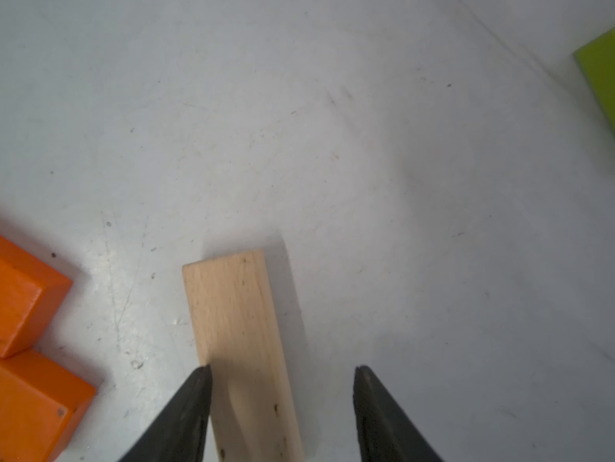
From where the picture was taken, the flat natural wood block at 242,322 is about 98 millimeters away.
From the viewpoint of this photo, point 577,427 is 129 millimeters away.
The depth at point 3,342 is 84 millimeters.
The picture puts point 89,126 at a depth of 100 millimeters.
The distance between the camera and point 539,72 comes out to 132 millimeters.
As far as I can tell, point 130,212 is 102 millimeters from the camera.
